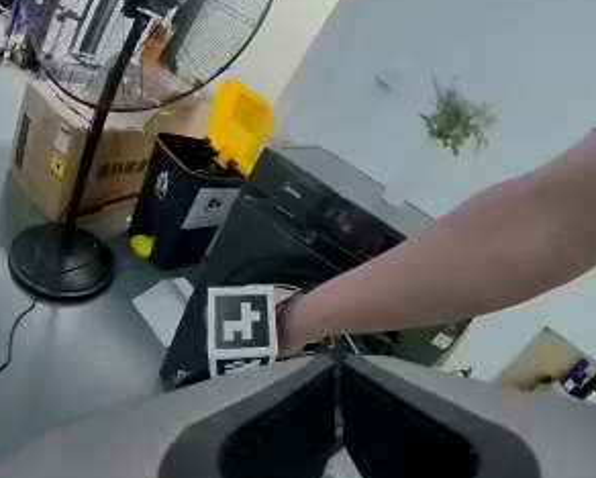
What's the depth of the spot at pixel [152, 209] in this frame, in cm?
The spot at pixel [152, 209] sits 130.8 cm from the camera.
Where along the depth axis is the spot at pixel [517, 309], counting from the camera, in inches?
From the lens, the spot at pixel [517, 309] is about 47.2 in away.
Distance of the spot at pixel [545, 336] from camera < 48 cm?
no
